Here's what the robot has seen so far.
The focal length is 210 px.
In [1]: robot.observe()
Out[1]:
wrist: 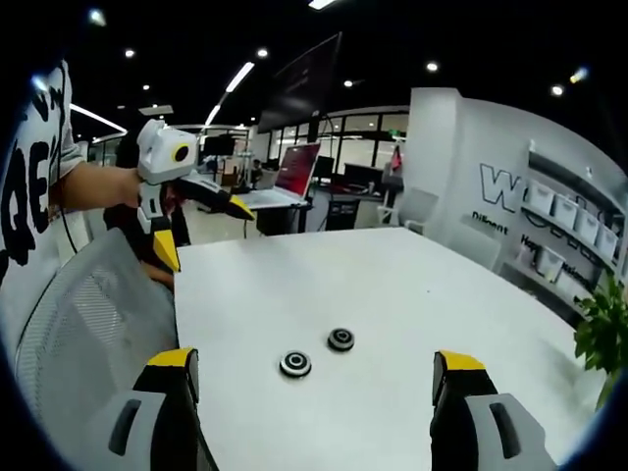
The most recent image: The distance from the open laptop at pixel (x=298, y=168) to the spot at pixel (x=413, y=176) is 195.2 centimetres.
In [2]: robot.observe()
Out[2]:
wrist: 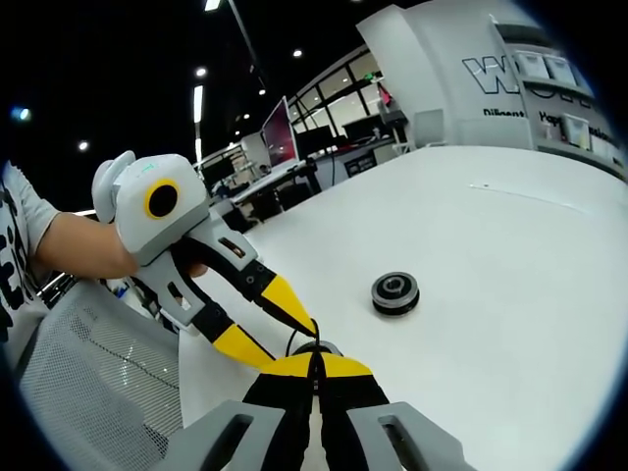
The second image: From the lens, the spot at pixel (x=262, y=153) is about 463.0 centimetres away.
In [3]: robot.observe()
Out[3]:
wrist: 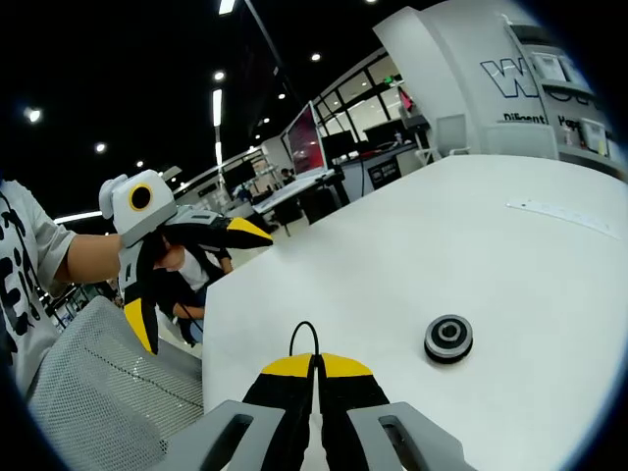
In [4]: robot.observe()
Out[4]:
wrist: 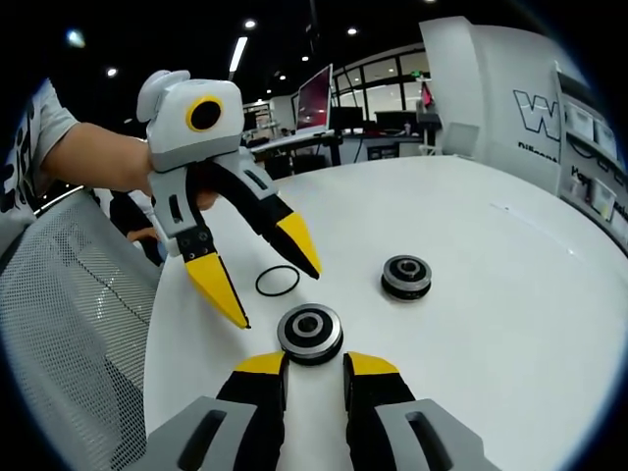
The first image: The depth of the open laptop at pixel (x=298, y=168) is 80.9 centimetres.
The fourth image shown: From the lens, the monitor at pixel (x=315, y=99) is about 58.2 centimetres away.
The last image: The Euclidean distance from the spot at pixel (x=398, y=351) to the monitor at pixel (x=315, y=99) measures 75.3 centimetres.
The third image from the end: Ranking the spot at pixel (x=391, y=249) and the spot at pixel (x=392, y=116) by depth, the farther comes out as the spot at pixel (x=392, y=116).
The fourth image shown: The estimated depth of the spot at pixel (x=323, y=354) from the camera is 11.3 centimetres.
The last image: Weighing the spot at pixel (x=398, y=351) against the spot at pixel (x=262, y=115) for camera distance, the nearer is the spot at pixel (x=398, y=351).
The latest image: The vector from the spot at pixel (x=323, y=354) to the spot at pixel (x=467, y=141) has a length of 222.8 centimetres.
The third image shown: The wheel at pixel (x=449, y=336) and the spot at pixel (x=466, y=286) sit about 8.4 centimetres from each other.
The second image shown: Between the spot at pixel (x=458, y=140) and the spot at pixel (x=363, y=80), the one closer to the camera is the spot at pixel (x=458, y=140).
